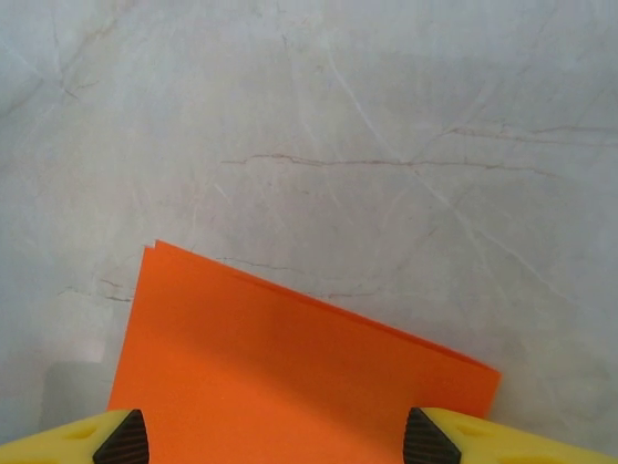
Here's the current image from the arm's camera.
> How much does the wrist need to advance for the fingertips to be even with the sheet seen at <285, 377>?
1.8 cm
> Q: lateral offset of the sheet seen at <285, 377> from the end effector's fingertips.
right 0.3 cm
